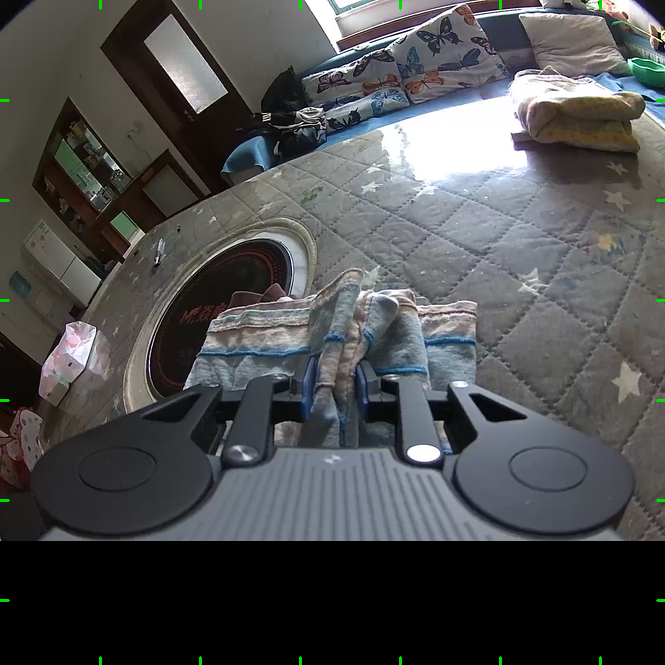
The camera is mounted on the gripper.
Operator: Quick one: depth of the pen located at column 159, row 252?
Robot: about 58.2 cm
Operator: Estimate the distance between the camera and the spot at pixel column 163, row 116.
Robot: about 214.0 cm
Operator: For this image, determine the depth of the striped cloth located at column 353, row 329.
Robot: about 14.5 cm
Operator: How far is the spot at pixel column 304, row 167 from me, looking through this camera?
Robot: about 49.0 cm
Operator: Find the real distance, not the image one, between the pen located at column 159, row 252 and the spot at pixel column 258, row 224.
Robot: about 30.5 cm
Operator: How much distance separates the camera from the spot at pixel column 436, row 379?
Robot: about 14.5 cm
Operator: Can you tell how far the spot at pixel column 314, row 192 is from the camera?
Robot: about 40.9 cm
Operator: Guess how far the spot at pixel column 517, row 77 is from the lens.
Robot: about 33.3 cm
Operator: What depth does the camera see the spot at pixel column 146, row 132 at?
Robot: about 221.1 cm
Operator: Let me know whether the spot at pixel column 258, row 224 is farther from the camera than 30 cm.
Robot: yep
